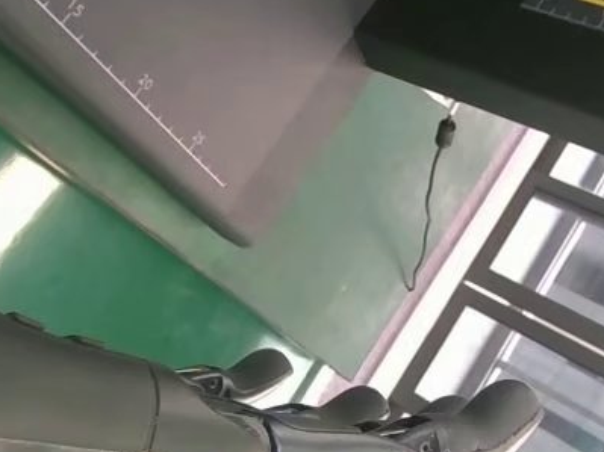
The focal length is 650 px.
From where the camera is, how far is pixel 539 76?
1.170 feet

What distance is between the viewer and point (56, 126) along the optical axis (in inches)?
12.47

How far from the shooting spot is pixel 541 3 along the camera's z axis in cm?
37.5

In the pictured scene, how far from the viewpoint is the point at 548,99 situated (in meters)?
0.349

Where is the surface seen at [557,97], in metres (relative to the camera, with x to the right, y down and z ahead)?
(0.141, -0.071, 0.348)

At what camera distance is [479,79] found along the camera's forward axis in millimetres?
373

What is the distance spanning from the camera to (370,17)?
41.6cm

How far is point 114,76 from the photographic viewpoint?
0.298m

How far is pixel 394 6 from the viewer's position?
41.1 centimetres

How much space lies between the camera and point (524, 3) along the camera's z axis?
37.9cm
